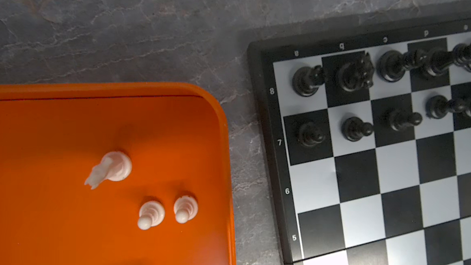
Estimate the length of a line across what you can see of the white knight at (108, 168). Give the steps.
True size ≈ 2.6 cm
Endpoints: (89, 174), (131, 161)
Size in pixels = sqrt((131 - 89)^2 + (174 - 161)^2) = 44 px
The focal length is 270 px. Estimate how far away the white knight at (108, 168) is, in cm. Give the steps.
Depth = focal length * true size / size in pixels = 270 * 2.6 / 44 = 16.0 cm
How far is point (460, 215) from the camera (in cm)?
21.0
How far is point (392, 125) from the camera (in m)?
0.187
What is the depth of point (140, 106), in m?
0.177
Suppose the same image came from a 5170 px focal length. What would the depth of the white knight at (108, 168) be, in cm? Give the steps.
Depth = focal length * true size / size in pixels = 5170 * 2.6 / 44 = 305.5 cm
